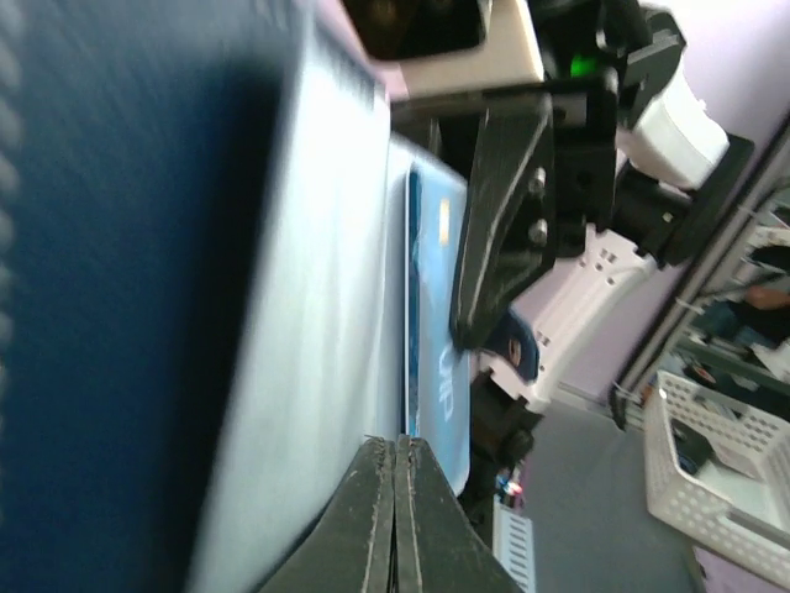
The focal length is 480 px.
Input: Looking down the gripper's axis, how far ahead of the tips is the blue credit card seen at (x=438, y=358) in centimeters? Round it.
Output: ~3 centimeters
Input: Does the end effector need a leftward or rightward shift to align with the blue credit card seen at (x=438, y=358)?
Output: right
